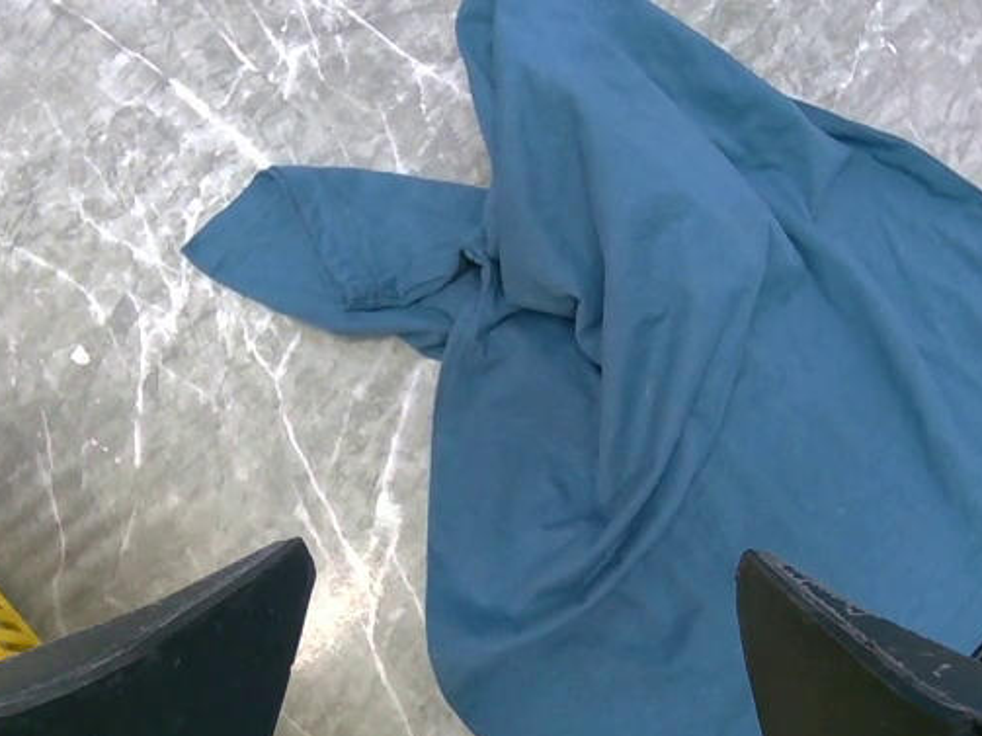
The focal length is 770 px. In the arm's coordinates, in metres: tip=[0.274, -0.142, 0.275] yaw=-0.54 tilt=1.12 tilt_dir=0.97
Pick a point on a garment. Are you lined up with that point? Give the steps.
Garment: pixel (723, 321)
Going straight down, the gripper lands at: (482, 619)
Error right in the picture ≈ 0.112 m
Error up in the picture ≈ 0.143 m
Picture right, in the arm's axes = (cos(yaw), sin(yaw)) = (cos(-0.54), sin(-0.54)) = (0.858, -0.514)
Picture up, in the arm's axes = (-sin(yaw), cos(yaw)) = (0.514, 0.858)
Move = error right * picture right + error up * picture up = 0.112 * (0.858, -0.514) + 0.143 * (0.514, 0.858) = (0.170, 0.065) m
Goal = tip + move = (0.274, -0.142) + (0.170, 0.065) = (0.444, -0.077) m
Distance to move = sqrt(0.170^2 + 0.065^2) = 0.182 m
Lined up (within 0.02 m)? 0.182 >= 0.02, so no
